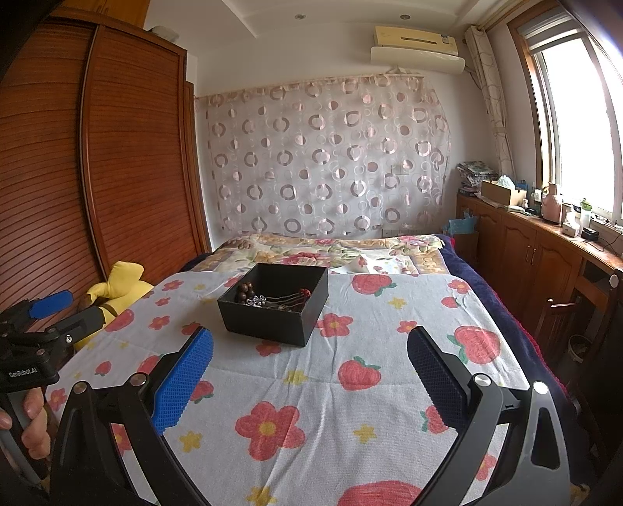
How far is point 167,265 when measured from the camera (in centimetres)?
111.4

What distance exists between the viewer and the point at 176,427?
17.9 cm

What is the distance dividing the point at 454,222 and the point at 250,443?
1.908 meters

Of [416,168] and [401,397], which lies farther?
[416,168]

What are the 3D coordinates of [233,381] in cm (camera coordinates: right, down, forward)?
(-9.0, 14.0, 24.8)

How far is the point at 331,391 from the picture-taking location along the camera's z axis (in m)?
0.229

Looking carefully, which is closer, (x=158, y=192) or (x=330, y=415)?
(x=330, y=415)

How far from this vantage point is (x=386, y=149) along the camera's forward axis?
6.114 feet

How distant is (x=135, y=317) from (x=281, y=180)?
193.9 cm

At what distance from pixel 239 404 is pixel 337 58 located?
2.459m

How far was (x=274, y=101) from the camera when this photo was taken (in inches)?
71.57

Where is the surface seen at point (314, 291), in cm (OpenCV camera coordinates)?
(0.6, 4.0, 32.5)

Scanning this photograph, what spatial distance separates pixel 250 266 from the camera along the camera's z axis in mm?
1215

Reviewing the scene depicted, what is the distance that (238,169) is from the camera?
6.917ft

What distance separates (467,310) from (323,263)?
90.9 centimetres

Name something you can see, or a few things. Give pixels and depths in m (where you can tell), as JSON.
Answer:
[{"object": "black open box", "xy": [275, 304]}, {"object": "brown bead bracelet", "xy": [245, 293]}, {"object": "yellow plush toy", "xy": [117, 282], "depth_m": 0.589}, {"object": "flowered bedspread", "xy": [351, 389], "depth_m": 0.229}]

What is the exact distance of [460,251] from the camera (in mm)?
1605

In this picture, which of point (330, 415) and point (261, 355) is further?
point (261, 355)
